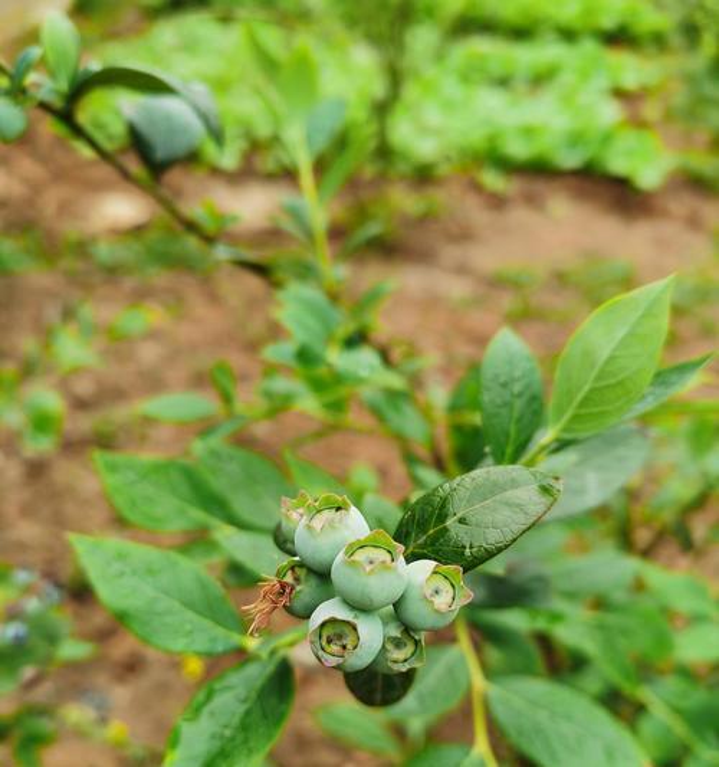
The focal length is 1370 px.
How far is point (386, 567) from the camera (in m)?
0.224
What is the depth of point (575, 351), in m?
0.276
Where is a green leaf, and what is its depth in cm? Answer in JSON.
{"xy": [160, 596], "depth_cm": 28.3}
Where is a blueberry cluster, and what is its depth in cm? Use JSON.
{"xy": [361, 587], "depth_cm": 22.4}
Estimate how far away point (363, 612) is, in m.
0.228
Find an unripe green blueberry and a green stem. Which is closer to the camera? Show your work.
Unripe green blueberry: at (370, 572), depth ~ 22.3 cm
Green stem: at (150, 190), depth ~ 35.8 cm
Depths: 22.3 < 35.8
Closer to the camera: unripe green blueberry
